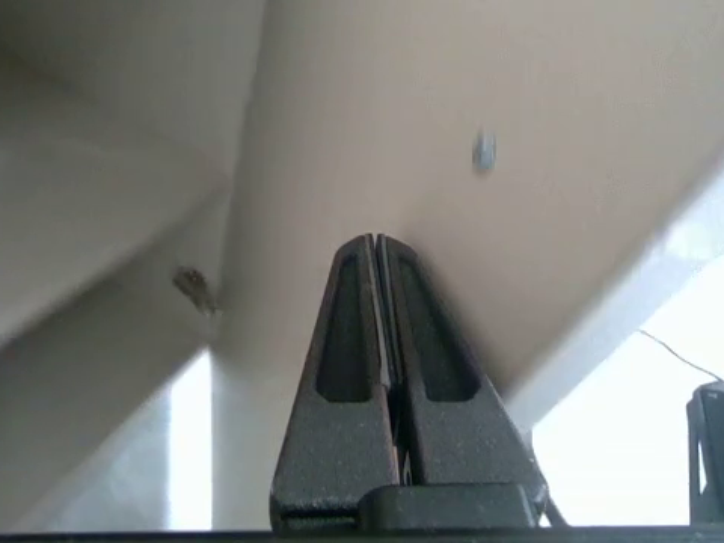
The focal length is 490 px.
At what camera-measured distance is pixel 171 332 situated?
1.989ft

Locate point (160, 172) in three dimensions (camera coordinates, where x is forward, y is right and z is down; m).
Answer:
(0.453, -0.190, -0.093)

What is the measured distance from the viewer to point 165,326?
0.614 metres

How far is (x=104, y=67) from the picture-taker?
0.470 metres

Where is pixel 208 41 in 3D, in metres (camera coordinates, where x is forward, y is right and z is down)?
(0.409, -0.130, -0.195)

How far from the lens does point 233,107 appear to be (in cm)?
43.5

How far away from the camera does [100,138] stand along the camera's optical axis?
46.5 centimetres

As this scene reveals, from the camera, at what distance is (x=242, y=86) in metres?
0.419

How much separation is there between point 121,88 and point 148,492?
1.644ft

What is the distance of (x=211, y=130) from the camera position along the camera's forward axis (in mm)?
460

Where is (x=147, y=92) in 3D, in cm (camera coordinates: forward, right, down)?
(46.6, -20.9, -17.4)

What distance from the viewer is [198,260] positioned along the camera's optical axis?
55.5cm

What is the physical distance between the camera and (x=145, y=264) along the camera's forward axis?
23.66 inches

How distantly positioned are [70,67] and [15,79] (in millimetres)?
63
